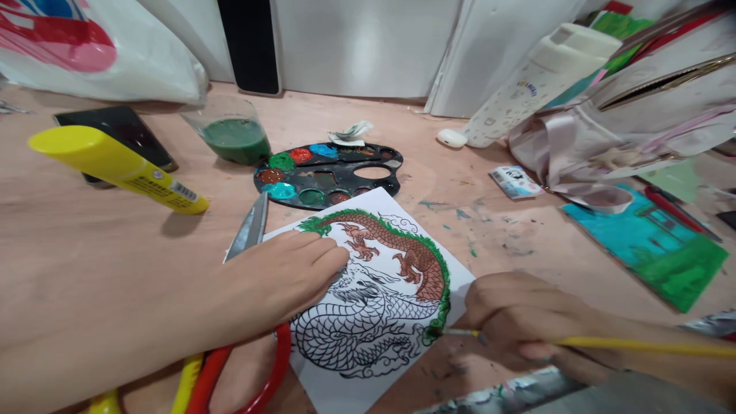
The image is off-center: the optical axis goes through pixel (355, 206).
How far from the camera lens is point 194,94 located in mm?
269

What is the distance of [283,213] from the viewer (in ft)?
0.70

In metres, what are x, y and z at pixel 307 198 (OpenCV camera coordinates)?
(-0.060, -0.013, 0.226)

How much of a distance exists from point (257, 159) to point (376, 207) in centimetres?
17.8

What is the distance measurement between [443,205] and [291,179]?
8.44 inches

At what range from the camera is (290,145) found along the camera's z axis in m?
0.28

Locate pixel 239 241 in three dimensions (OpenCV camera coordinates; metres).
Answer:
(-0.114, 0.046, 0.177)

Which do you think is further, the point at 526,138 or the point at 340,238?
the point at 526,138

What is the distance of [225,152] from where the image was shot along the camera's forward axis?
0.22 meters

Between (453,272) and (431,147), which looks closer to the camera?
(453,272)

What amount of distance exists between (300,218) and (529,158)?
411 millimetres

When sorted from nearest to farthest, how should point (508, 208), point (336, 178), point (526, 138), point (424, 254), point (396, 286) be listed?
point (396, 286)
point (424, 254)
point (336, 178)
point (508, 208)
point (526, 138)

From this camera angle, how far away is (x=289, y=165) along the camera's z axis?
246mm

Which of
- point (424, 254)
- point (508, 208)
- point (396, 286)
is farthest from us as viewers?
point (508, 208)

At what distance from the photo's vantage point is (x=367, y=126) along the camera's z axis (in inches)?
10.78

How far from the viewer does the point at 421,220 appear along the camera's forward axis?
239mm

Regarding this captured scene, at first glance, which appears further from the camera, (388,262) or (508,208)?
(508,208)

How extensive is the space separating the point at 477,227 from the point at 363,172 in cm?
18.9

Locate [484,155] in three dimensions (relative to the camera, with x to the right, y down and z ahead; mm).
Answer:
(250, -133, 355)

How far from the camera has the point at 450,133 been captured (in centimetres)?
33.4

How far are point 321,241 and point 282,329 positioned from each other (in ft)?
0.32

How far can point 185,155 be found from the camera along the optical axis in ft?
0.77

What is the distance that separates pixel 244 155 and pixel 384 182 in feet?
0.61
